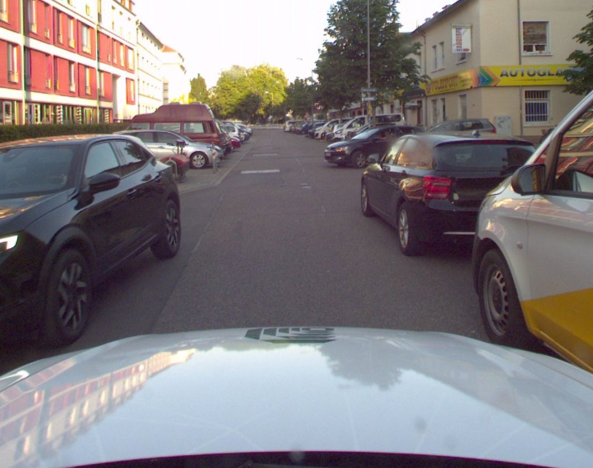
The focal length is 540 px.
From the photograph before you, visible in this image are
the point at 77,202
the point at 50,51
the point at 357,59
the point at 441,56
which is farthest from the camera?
the point at 50,51

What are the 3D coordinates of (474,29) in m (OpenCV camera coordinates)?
(9.29, -10.45, 27.22)

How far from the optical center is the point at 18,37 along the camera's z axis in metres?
31.7

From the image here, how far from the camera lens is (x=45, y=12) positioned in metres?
35.7

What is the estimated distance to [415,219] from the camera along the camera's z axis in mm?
5979

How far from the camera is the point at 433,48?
34.7 meters

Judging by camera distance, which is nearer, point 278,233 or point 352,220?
point 278,233

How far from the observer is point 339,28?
28877 millimetres

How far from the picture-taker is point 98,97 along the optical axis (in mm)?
47071

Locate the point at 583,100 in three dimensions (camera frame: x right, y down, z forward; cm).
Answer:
(158, -72, 295)

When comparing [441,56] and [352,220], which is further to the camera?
[441,56]

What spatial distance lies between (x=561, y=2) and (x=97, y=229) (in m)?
29.0

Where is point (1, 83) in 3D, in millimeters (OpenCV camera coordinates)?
(-17166, -8481, 30016)

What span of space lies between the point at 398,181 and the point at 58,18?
39.9 metres

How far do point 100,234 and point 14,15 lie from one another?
33.1 meters

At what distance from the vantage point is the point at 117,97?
180 ft

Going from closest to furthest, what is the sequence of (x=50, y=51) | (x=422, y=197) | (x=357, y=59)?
(x=422, y=197)
(x=357, y=59)
(x=50, y=51)

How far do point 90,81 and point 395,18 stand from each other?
1105 inches

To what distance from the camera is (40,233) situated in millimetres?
3880

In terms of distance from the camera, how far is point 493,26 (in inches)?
1039

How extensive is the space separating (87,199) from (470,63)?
2758 centimetres

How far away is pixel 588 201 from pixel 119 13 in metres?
57.5

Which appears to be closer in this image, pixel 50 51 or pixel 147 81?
pixel 50 51
